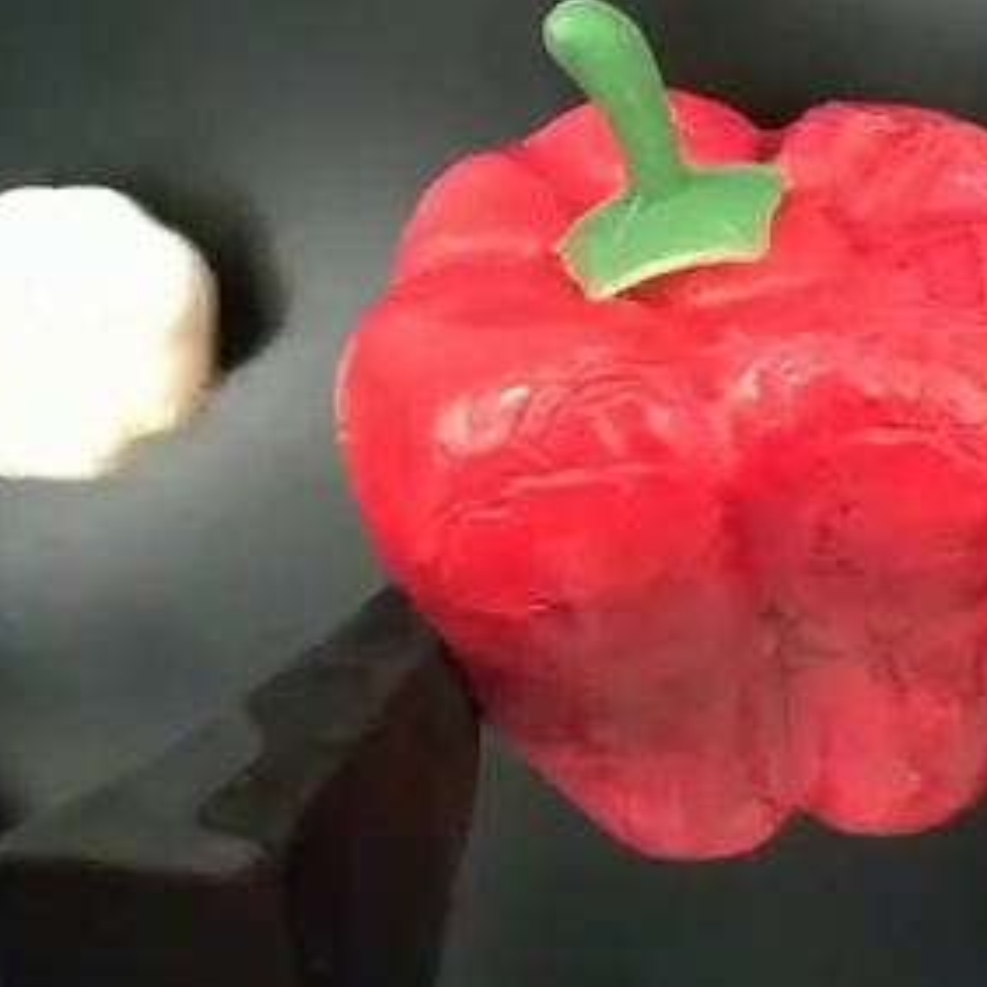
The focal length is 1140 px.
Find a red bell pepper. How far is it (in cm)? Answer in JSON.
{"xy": [747, 474], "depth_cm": 8.0}
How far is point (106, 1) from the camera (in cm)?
14.5
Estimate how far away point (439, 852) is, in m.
0.087
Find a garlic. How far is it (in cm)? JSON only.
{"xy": [47, 334], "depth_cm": 14.8}
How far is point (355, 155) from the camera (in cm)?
15.3
